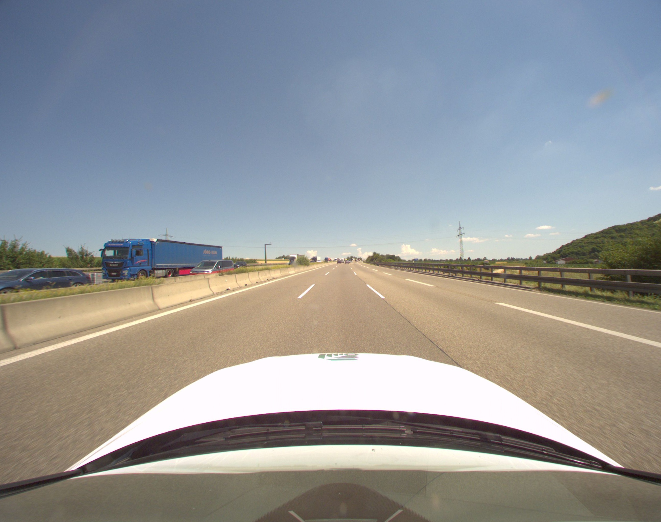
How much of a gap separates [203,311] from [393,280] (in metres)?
14.3

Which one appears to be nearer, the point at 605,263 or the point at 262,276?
the point at 605,263

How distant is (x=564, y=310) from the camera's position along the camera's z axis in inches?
289

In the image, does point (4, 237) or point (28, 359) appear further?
point (4, 237)

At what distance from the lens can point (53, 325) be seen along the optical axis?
5.14 metres

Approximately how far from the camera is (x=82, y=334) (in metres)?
5.37

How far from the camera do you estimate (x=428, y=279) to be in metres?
20.2

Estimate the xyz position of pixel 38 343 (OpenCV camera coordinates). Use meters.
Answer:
(-5.72, 1.60, 4.76)

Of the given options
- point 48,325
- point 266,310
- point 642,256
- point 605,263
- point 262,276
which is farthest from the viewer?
point 262,276

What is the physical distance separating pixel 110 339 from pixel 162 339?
110 cm

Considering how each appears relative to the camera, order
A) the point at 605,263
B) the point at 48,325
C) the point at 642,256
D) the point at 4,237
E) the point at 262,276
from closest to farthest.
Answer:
the point at 48,325, the point at 642,256, the point at 605,263, the point at 262,276, the point at 4,237

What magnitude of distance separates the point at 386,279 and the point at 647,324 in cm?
1468

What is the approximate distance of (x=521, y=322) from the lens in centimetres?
597

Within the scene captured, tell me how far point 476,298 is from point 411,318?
4.97 metres

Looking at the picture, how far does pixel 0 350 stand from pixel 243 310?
4.59 m

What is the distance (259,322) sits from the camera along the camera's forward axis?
20.4 ft

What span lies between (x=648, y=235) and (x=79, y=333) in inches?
810

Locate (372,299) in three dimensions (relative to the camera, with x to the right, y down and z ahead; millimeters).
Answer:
(1513, 1574, 9957)

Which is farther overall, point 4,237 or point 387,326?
point 4,237

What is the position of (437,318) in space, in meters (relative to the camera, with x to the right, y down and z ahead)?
(2.67, 1.52, 6.42)

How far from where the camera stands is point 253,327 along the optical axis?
5.73 meters

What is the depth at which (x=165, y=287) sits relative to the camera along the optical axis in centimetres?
865

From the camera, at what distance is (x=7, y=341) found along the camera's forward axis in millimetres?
4361
